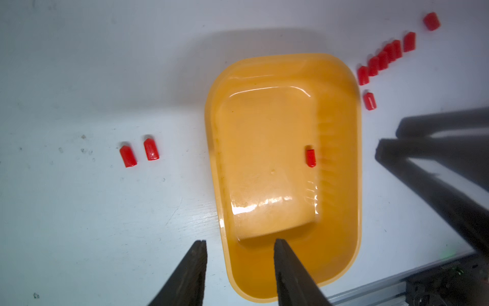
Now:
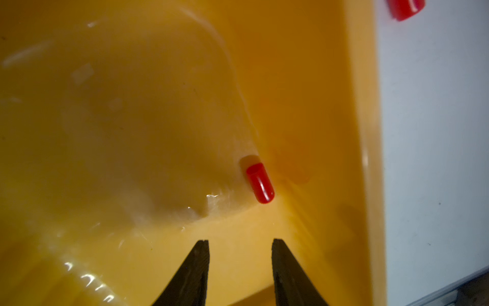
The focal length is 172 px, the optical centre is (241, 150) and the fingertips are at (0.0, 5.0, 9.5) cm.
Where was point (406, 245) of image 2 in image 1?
[373, 226]
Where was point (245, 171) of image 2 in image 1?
[306, 151]
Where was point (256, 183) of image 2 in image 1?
[309, 157]
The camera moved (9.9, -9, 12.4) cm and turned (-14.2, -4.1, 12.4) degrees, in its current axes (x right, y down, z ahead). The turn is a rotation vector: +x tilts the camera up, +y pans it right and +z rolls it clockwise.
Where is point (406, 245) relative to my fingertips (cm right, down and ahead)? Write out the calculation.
Match in image 1: (373, 226)
Lens distortion: small
With the camera's turn undone = (373, 226) rotated by (14.2, 4.1, -12.4) degrees = (394, 152)
Disparity in y = 152 - 245 = -93 px
Pixels from centre = 152 - 150 = 2 px
Depth = (focal length × move down - pixels from centre × move ahead) / disparity = (172 × (-9) - 2 × 12.4) / (-93) = (-1548 - 24.8) / (-93) = -1572.8 / (-93) = 16.9 cm
Right of the camera ≈ 16.3 cm
Down from the camera ≈ 8.7 cm
Offset = (right, down, depth) - fingertips = (16.3, 8.7, 16.9) - (0.0, 5.0, 9.5) = (16.3, 3.7, 7.4) cm
Between the fingers? no
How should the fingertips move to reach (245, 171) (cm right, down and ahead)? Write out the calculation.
Match in image 1: (306, 151)
Lens distortion: small
With the camera's turn undone = (306, 151) rotated by (14.2, 4.1, -12.4) degrees = (317, 91)
Disparity in y = 91 - 171 = -80 px
Pixels from centre = 91 - 150 = -59 px
Depth = (focal length × move down - pixels from centre × move ahead) / disparity = (172 × (-9) - (-59) × 12.4) / (-80) = (-1548 - (-731.6)) / (-80) = -816.4 / (-80) = 10.2 cm
Right of the camera = (x - centre x) × depth / focal length = (245 - 241) × 10.2 / 172 = 0.2 cm
Down from the camera = (y - centre y) × depth / focal length = (171 - 150) × 10.2 / 172 = 1.2 cm
Offset = (right, down, depth) - fingertips = (0.2, 1.2, 10.2) - (0.0, 5.0, 9.5) = (0.2, -3.8, 0.7) cm
Between the fingers? no
